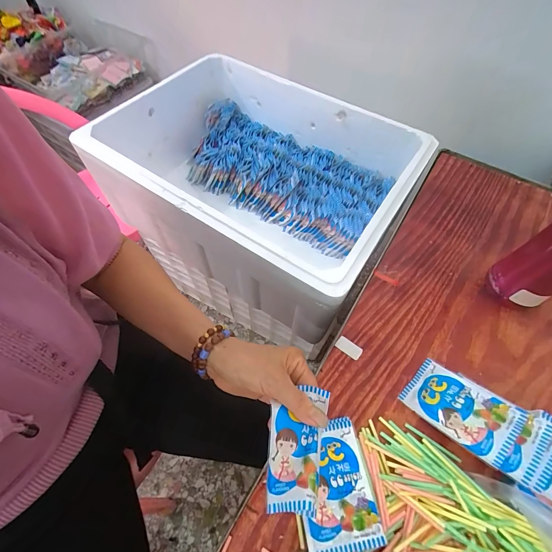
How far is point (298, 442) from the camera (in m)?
0.242
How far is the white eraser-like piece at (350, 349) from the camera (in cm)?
37.6
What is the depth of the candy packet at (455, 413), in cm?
32.6
